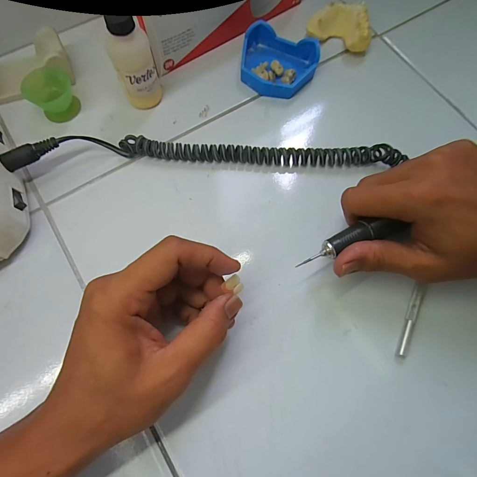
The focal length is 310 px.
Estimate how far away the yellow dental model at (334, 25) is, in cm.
33.5
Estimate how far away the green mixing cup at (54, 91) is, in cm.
29.8
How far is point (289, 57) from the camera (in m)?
0.303
